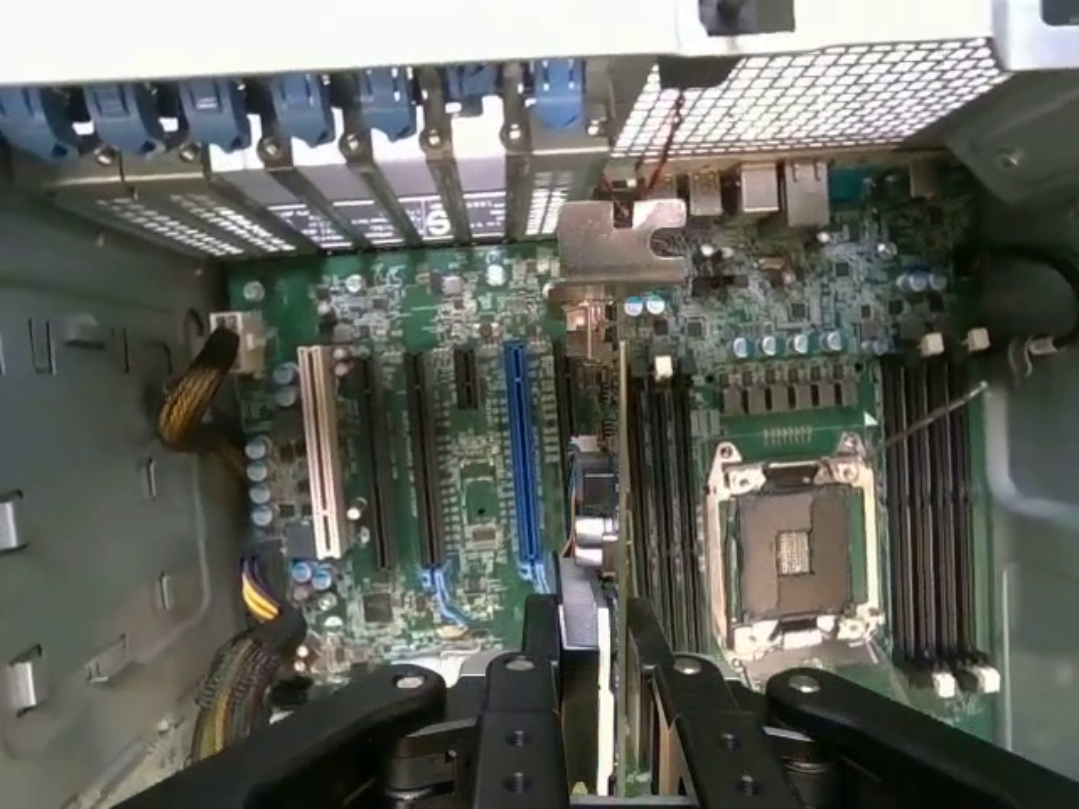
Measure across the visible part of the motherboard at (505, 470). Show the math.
Actual size ≈ 31.2 cm
Endpoints: (247, 482), (975, 450)
Size in pixels = √((975 - 247)² + (482 - 450)²) = 729 px
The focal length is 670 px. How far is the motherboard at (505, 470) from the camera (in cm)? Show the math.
Distance from the camera = focal length × actual size / size in pixels = 670 × 31.2 / 729 = 28.7 cm
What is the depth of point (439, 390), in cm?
27.9
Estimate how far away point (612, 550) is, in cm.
14.6
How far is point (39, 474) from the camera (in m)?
0.168
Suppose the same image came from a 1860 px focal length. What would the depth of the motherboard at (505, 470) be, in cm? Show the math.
Distance from the camera = focal length × actual size / size in pixels = 1860 × 31.2 / 729 = 79.6 cm
